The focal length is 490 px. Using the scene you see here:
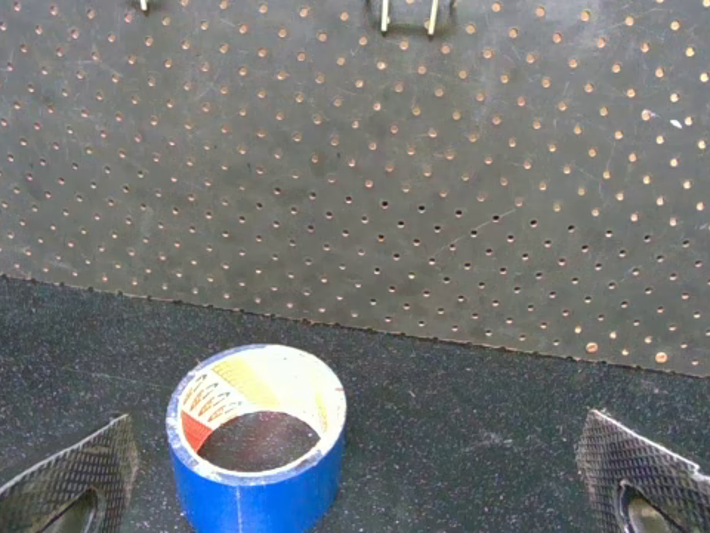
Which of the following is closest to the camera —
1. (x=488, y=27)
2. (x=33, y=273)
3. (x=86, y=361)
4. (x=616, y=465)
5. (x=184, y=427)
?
(x=616, y=465)

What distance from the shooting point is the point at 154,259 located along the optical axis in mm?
395

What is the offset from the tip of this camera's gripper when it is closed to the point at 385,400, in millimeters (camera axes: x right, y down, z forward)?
(19, 58, 225)

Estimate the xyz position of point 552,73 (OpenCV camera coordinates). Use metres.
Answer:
(0.124, -0.121, 0.302)

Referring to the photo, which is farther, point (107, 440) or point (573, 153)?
point (573, 153)

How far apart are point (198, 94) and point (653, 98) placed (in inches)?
11.69

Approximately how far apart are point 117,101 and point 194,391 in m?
0.225

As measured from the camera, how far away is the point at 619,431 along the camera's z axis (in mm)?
87

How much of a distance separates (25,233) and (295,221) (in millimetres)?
232

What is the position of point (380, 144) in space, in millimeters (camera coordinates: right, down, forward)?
(18, -84, 333)

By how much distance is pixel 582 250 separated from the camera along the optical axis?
34.4 cm

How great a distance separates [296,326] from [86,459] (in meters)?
0.310

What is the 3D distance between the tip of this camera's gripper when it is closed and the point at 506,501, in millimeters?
208

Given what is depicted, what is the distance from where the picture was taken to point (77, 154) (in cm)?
36.7

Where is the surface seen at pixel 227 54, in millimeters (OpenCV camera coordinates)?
(-85, -141, 323)

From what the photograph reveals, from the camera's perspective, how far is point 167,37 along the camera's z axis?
0.323 meters

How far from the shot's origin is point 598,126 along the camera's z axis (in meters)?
0.311

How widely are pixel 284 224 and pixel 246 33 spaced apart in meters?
0.131

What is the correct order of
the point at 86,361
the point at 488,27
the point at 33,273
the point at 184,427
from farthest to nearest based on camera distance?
the point at 33,273 → the point at 86,361 → the point at 488,27 → the point at 184,427

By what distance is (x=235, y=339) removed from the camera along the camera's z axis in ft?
1.204

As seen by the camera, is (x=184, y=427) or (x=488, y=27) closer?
(x=184, y=427)

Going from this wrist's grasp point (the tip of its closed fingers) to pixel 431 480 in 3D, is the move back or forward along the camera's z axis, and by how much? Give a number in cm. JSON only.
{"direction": "forward", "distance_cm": 17.3}

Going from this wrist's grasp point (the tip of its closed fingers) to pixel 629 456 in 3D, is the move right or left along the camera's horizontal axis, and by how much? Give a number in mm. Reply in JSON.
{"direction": "right", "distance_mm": 46}

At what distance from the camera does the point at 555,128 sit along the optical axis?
0.315 metres

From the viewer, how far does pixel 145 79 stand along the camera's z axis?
0.336 meters

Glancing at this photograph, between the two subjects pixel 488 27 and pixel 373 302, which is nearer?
pixel 488 27

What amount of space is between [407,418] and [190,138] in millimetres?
246
